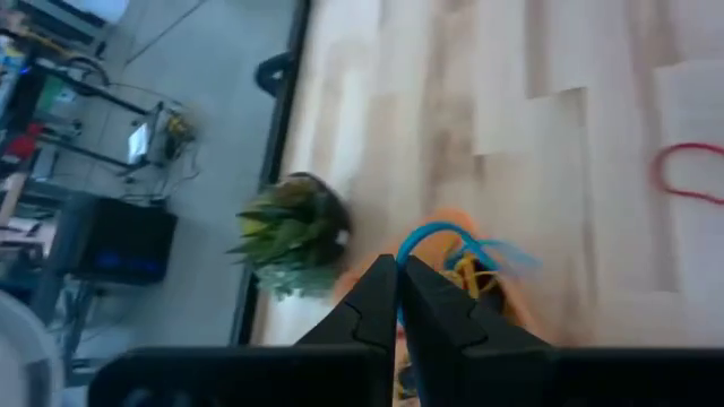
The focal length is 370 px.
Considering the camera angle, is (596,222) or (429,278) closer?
(429,278)

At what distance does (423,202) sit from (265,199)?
0.144m

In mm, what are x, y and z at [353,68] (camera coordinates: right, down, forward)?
(-15, -175, 462)

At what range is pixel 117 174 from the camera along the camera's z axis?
324.9 centimetres

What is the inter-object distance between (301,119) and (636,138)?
379 mm

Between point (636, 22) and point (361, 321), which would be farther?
point (636, 22)

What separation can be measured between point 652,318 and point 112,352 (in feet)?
10.504

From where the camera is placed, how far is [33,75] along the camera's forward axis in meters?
2.460

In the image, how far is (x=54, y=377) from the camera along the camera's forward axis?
0.197 metres

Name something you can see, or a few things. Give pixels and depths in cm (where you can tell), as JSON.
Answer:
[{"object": "blue rubber band", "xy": [455, 240]}, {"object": "bin", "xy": [497, 287], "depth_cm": 26.3}]

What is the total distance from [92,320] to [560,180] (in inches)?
140.98

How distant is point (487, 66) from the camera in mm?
341

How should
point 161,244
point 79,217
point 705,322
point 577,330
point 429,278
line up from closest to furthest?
point 429,278 < point 705,322 < point 577,330 < point 79,217 < point 161,244

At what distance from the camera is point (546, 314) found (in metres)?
0.255

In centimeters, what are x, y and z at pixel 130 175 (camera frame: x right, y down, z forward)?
(-204.6, -27.1, 317.1)

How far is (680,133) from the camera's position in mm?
236

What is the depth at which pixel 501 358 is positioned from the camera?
0.149 ft

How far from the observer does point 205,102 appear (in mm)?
2752
